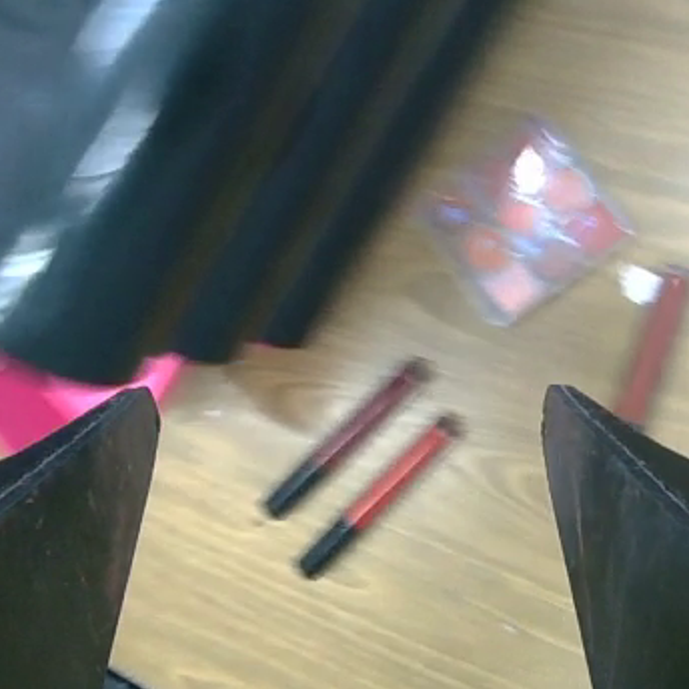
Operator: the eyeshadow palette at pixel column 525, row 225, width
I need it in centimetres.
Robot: Approx. 6.9 cm
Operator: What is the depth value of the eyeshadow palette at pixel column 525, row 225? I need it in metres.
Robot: Approx. 0.336 m
